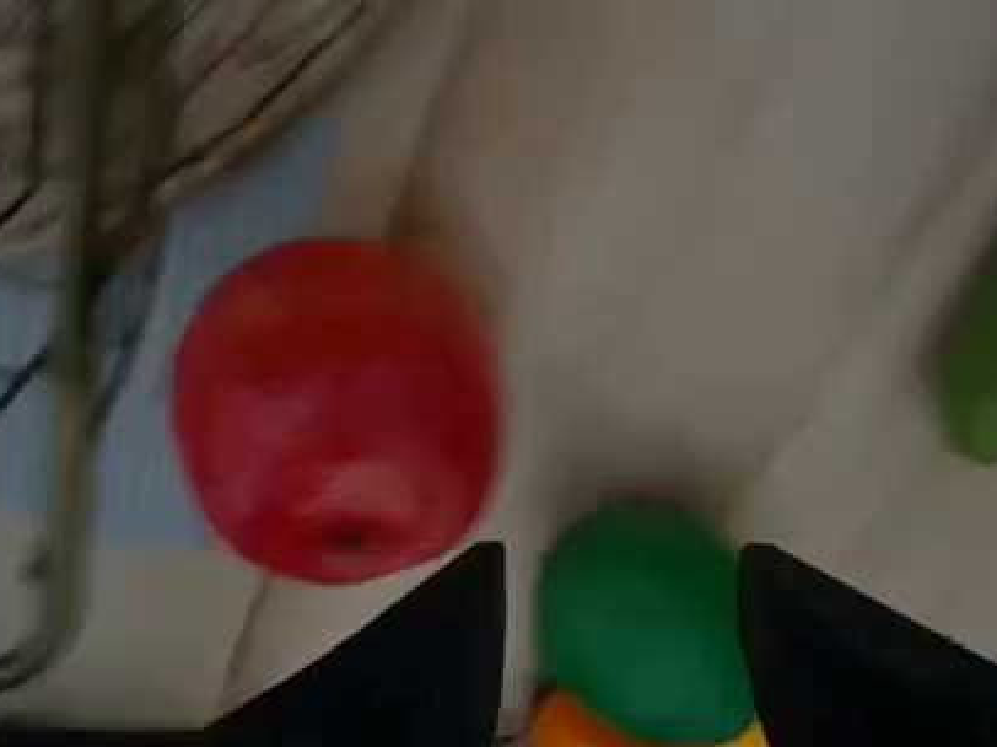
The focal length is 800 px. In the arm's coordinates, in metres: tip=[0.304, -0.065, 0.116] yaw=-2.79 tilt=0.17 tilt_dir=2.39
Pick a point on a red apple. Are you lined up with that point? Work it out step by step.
Red apple: at (337, 404)
Where the gripper would land: (563, 292)
Offset right in the picture: about -0.052 m
Offset up in the picture: about -0.001 m
Picture right, in the arm's axes = (cos(yaw), sin(yaw)) = (cos(-2.79), sin(-2.79)) = (-0.939, -0.344)
Picture up, in the arm's axes = (-sin(yaw), cos(yaw)) = (0.344, -0.939)
Move = offset right * picture right + offset up * picture up = -0.052 * (-0.939, -0.344) + (-0.001) * (0.344, -0.939) = (0.048, 0.019) m
Target = tip + move = (0.304, -0.065) + (0.048, 0.019) = (0.352, -0.046) m
Distance to move = sqrt(0.048^2 + 0.019^2) = 0.052 m
Lined up (within 0.02 m)? 0.052 >= 0.02, so no
